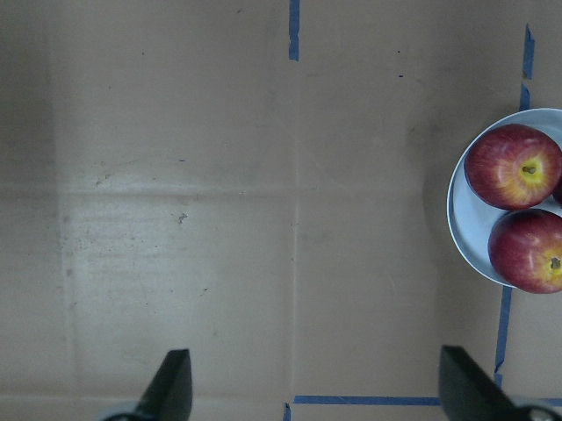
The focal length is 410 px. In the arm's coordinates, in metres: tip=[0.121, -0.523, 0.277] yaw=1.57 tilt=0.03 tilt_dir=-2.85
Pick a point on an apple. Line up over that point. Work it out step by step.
Apple: pixel (514, 162)
Going straight down, the gripper lands at: (297, 244)
Error right in the image ≈ 0.187 m
Error up in the image ≈ 0.080 m
Image right, in the arm's axes = (cos(yaw), sin(yaw)) = (cos(1.57), sin(1.57)) = (0.001, 1.000)
Image up, in the arm's axes = (-sin(yaw), cos(yaw)) = (-1.000, 0.001)
Move = error right × image right + error up × image up = 0.187 × (0.001, 1.000) + 0.080 × (-1.000, 0.001) = (-0.080, 0.187) m
Goal = tip + move = (0.121, -0.523) + (-0.080, 0.187) = (0.041, -0.336) m
Distance to move = √((-0.080)² + 0.187²) = 0.203 m
Already lined up (within 0.02 m)? 0.203 ≥ 0.02, so no
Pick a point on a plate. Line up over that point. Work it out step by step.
Plate: pixel (471, 218)
Going straight down, the gripper lands at: (297, 244)
Error right in the image ≈ 0.179 m
Error up in the image ≈ 0.025 m
Image right, in the arm's axes = (cos(yaw), sin(yaw)) = (cos(1.57), sin(1.57)) = (0.001, 1.000)
Image up, in the arm's axes = (-sin(yaw), cos(yaw)) = (-1.000, 0.001)
Move = error right × image right + error up × image up = 0.179 × (0.001, 1.000) + 0.025 × (-1.000, 0.001) = (-0.025, 0.179) m
Goal = tip + move = (0.121, -0.523) + (-0.025, 0.179) = (0.096, -0.344) m
Distance to move = √((-0.025)² + 0.179²) = 0.181 m
Already lined up (within 0.02 m)? 0.181 ≥ 0.02, so no
